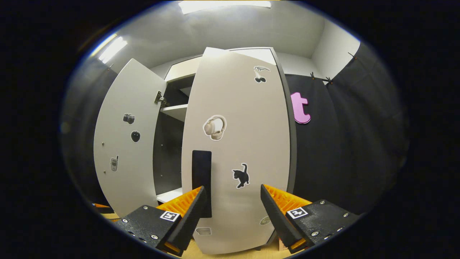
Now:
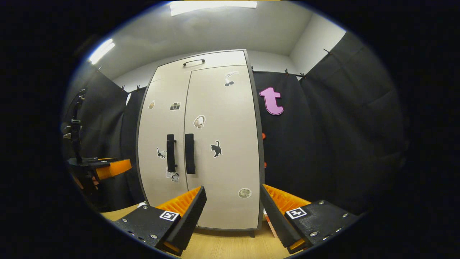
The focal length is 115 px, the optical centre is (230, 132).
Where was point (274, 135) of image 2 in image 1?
[299, 146]
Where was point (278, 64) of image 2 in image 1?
[301, 67]
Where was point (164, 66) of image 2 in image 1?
[178, 64]
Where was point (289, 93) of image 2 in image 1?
[316, 99]
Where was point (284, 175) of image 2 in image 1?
[305, 190]
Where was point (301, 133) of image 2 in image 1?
[327, 145]
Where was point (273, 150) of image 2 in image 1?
[297, 163]
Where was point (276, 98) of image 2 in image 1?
[303, 105]
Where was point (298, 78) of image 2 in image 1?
[324, 83]
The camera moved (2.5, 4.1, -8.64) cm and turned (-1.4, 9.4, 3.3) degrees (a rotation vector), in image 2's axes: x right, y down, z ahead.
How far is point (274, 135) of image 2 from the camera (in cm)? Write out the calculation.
In image 1: (299, 146)
Lens distortion: too large to triangulate
Estimated depth ≈ 80.4 cm
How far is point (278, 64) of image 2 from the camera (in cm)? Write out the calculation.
In image 1: (301, 67)
Lens distortion: too large to triangulate
Estimated depth ≈ 146.7 cm
